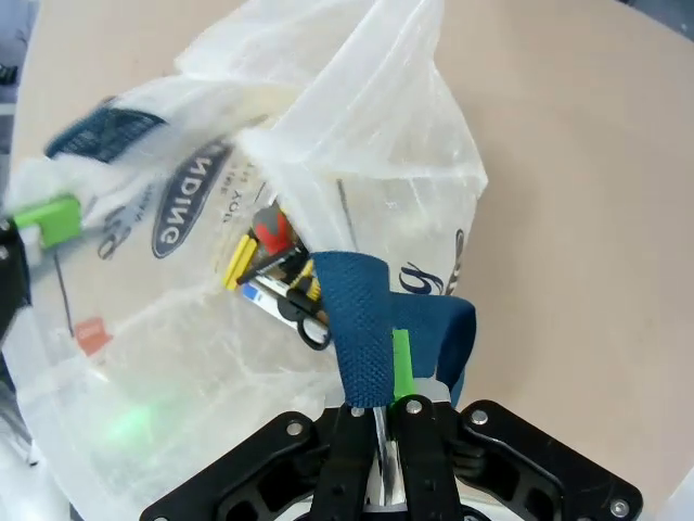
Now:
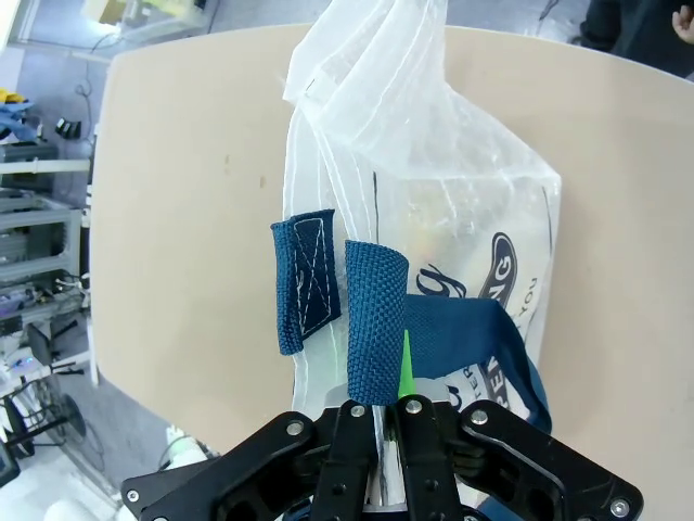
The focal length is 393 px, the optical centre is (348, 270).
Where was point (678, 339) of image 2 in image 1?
[573, 231]
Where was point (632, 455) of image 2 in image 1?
[533, 358]
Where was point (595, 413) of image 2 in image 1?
[486, 304]
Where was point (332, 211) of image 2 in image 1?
moved
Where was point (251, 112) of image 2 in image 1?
[161, 17]
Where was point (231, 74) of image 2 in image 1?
out of view
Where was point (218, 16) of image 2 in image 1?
out of view
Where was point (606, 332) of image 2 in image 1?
[492, 216]
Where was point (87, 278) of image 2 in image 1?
hidden
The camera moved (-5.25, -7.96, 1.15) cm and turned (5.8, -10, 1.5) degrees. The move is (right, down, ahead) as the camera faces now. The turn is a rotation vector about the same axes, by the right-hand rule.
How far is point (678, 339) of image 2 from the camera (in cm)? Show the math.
Match in image 1: (573, 231)
Lens distortion: too large to triangulate
Estimated depth ≈ 28.4 cm
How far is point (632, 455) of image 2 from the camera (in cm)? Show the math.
Match in image 1: (533, 358)
Lens distortion: too large to triangulate
Estimated depth ≈ 31.2 cm
